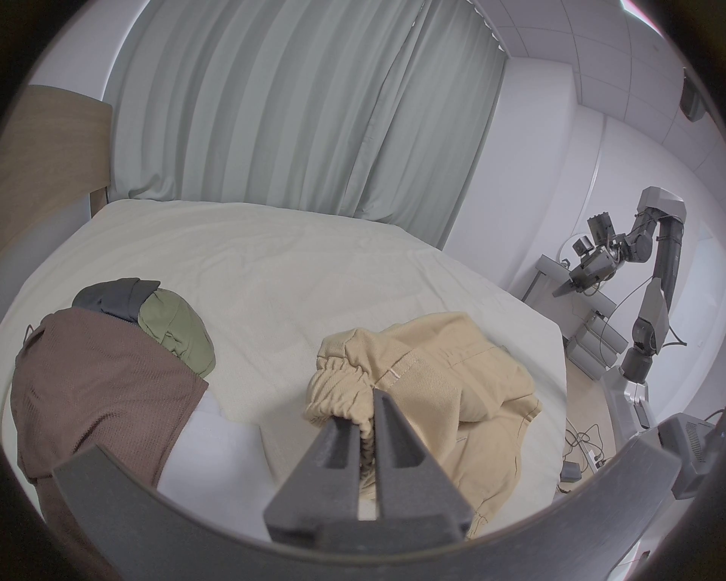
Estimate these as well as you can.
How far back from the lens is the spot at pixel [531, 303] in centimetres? 190
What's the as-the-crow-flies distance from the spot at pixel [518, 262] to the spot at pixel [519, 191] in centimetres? 78
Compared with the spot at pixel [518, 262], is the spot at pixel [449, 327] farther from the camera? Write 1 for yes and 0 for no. 0
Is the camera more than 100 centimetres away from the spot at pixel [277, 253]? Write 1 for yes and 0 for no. 0
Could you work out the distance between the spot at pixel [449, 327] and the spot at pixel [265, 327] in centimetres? 30
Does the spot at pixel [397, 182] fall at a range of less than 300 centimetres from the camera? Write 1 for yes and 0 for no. 1
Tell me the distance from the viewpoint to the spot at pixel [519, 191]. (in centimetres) 157
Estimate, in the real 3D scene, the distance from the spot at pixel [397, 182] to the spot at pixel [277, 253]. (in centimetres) 125
